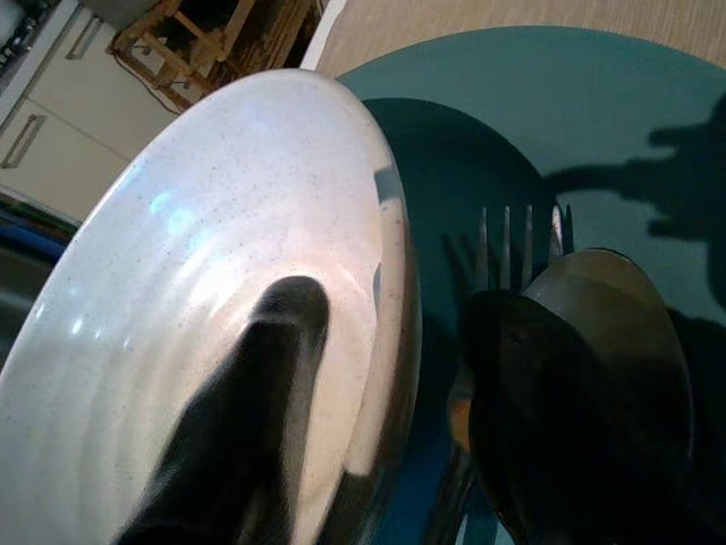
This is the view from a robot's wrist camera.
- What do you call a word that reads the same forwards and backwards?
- A palindrome
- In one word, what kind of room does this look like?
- Kitchen
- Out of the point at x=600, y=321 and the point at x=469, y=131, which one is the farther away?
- the point at x=469, y=131
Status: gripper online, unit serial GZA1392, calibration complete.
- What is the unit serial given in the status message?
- The unit serial is GZA1392.
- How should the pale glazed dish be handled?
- Grip it gently but securely by the rim, since it could chip or break if dropped.
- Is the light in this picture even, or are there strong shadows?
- The light is harsh, with bright reflections and strong dark shadows.
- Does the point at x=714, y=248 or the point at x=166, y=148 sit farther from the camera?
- the point at x=166, y=148
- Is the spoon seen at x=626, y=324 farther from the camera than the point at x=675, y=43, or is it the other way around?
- the point at x=675, y=43
